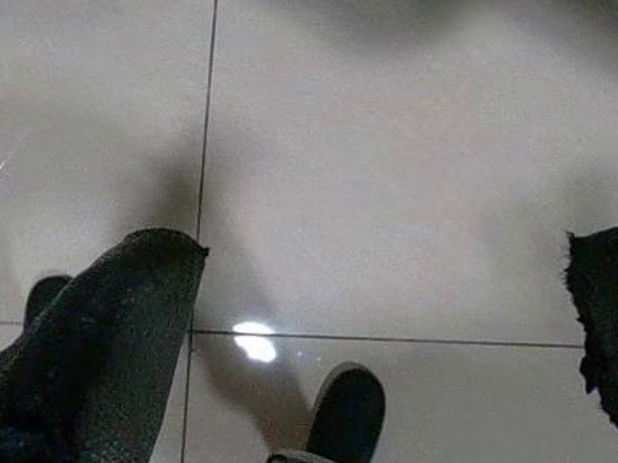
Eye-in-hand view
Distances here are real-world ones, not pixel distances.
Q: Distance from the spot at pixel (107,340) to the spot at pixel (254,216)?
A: Roughly 59.0 centimeters.
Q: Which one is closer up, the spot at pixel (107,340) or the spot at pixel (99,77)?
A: The spot at pixel (107,340).
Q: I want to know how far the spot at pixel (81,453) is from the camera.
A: Roughly 6.7 centimeters.
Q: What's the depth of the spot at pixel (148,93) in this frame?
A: Roughly 68.9 centimeters.
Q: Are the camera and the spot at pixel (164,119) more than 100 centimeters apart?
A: Nope.
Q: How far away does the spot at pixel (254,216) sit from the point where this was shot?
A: Roughly 65.9 centimeters.
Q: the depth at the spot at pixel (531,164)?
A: Roughly 62.7 centimeters.
